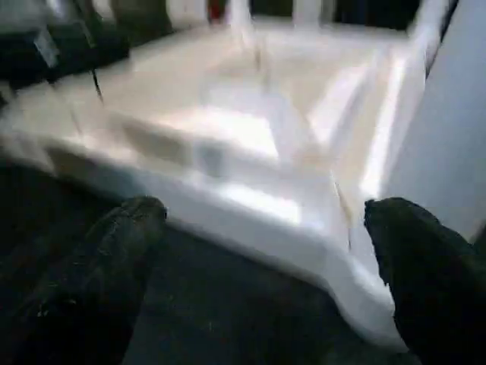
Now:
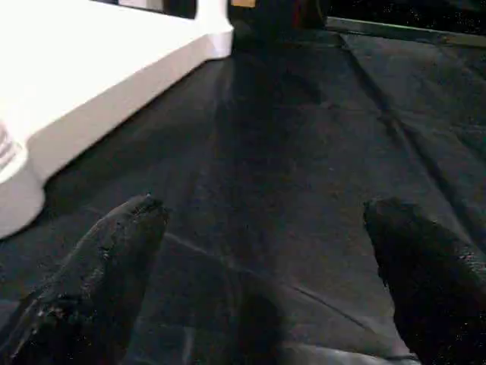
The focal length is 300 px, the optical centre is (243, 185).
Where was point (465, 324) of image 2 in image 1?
on the gripper
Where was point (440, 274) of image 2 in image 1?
on the gripper
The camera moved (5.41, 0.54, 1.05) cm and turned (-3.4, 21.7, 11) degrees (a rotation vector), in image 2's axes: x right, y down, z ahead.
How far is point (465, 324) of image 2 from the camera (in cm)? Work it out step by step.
Match in image 1: it moves with the camera, so can't triangulate
Depth ≈ 6.0 cm
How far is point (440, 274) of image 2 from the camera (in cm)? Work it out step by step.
Match in image 1: it moves with the camera, so can't triangulate
Depth ≈ 6.7 cm
